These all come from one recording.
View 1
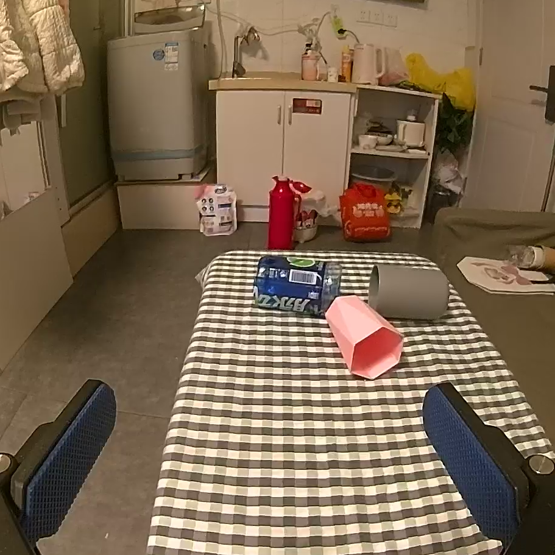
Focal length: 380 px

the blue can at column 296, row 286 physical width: 76 mm
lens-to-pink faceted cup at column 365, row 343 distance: 400 mm
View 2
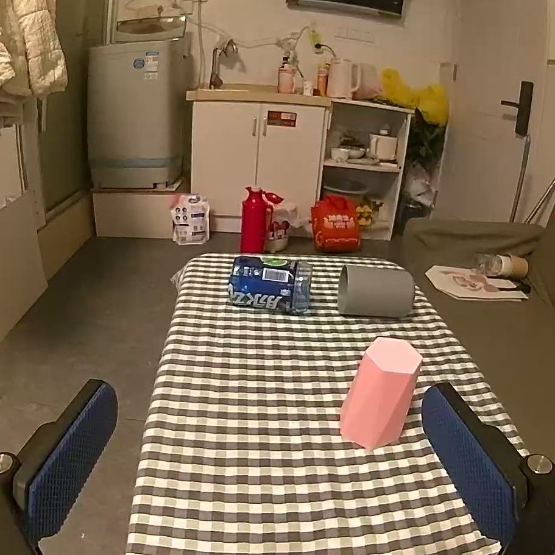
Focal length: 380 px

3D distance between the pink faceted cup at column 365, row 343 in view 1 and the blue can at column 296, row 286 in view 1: 119 mm
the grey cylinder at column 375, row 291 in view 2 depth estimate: 498 mm
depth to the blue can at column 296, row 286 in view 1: 474 mm
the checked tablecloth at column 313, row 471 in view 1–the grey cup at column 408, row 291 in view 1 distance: 262 mm
